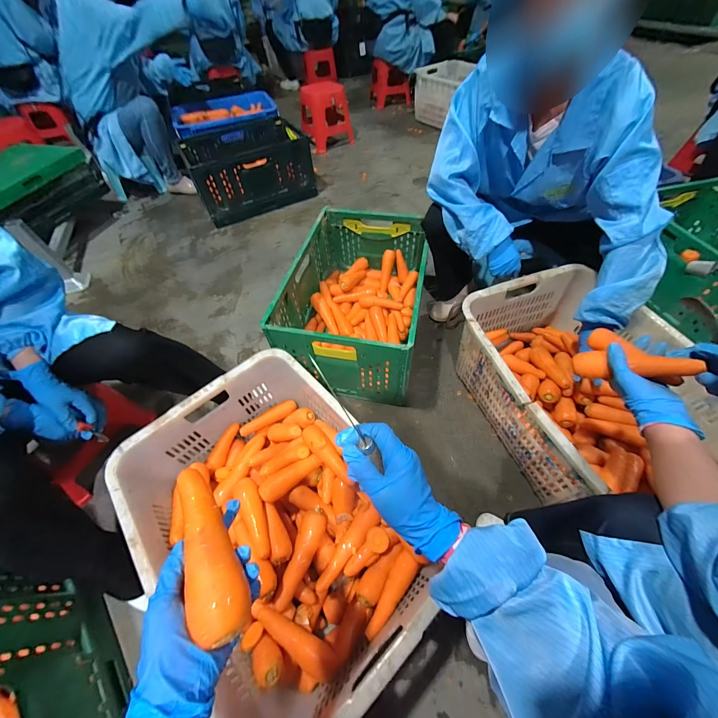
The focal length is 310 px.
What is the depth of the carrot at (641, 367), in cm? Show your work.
Edges: (572, 363), (706, 371)
Actual size ≈ 20.6 cm
Apparent size = √((706 − 572)² + (371 − 363)²) = 134 px
Distance = focal length × actual size / apparent size = 310 × 20.6 / 134 = 47.7 cm
